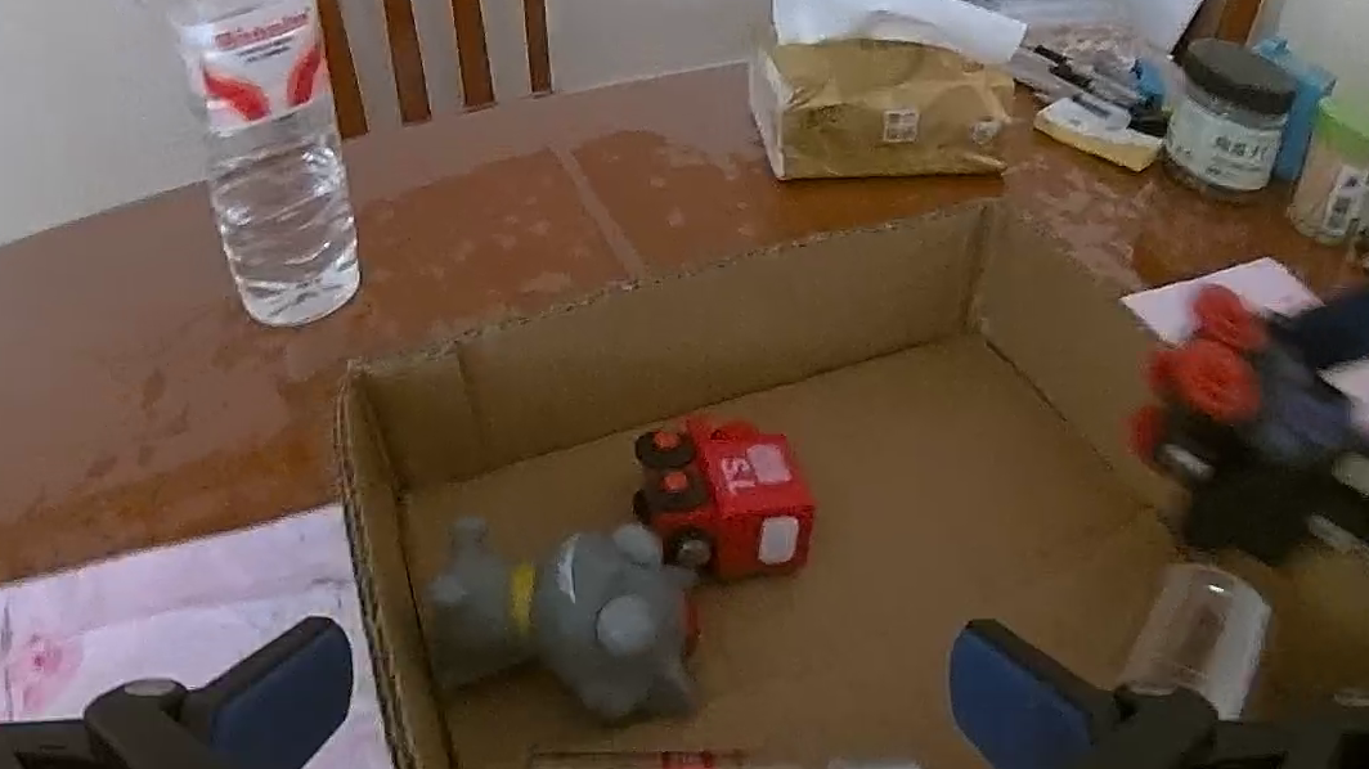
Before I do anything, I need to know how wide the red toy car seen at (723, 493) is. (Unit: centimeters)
5.3

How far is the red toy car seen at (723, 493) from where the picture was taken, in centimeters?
28.3

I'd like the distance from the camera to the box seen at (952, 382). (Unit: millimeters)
363

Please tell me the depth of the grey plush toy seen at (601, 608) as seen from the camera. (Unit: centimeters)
24.3

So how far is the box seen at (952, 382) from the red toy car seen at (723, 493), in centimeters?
13.0

